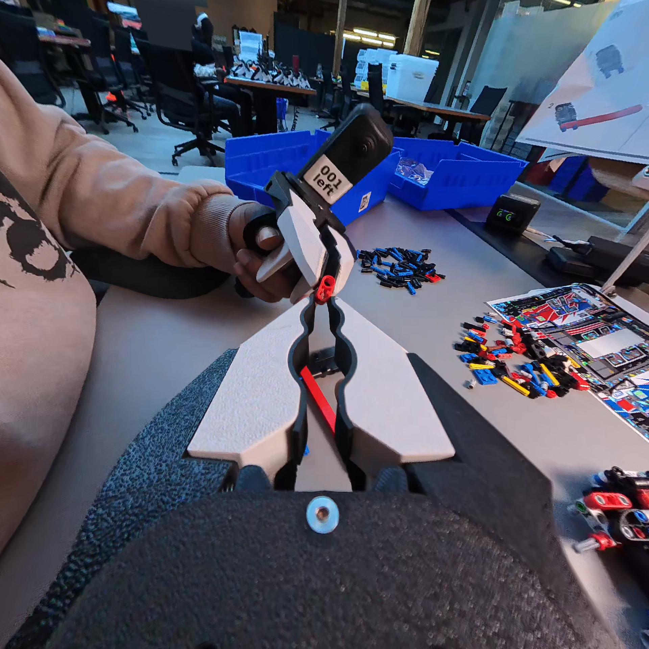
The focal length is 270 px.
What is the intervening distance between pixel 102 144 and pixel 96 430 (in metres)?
0.296

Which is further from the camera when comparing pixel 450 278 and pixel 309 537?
pixel 450 278

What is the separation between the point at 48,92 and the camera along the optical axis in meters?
2.414

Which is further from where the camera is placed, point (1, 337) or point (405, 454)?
point (1, 337)

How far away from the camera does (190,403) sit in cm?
7.5

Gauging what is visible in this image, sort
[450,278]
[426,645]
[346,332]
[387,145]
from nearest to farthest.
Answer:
[426,645] → [346,332] → [387,145] → [450,278]

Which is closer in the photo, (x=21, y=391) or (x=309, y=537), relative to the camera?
(x=309, y=537)

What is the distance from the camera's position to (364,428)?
69 mm

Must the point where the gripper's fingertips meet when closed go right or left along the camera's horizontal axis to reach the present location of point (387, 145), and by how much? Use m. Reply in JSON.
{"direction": "right", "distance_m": 0.053}

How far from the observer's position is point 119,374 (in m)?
0.218

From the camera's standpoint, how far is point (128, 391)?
0.683 feet

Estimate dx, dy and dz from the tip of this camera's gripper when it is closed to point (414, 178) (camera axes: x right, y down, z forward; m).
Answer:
(0.221, -0.342, 0.513)

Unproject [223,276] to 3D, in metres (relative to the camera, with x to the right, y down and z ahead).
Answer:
(-0.120, -0.057, 0.323)

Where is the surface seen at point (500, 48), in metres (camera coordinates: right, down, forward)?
(2.799, -4.386, 4.332)

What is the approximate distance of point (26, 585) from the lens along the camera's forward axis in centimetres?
12.9

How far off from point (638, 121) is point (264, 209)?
14.99 inches

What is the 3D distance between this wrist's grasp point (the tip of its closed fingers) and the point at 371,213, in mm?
465

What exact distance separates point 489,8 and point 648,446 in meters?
7.391

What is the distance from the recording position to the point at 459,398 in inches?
3.06

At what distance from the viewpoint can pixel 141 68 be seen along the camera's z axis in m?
3.956

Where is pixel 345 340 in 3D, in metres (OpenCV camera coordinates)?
(0.008, 0.006, 0.102)

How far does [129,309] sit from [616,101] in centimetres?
55.1

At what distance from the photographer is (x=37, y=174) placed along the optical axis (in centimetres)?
25.3

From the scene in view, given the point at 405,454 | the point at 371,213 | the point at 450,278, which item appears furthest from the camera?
the point at 371,213

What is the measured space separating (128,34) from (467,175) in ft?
17.872

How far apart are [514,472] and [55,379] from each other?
252 millimetres

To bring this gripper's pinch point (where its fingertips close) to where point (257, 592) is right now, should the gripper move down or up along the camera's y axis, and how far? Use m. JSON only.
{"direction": "down", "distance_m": 0.055}
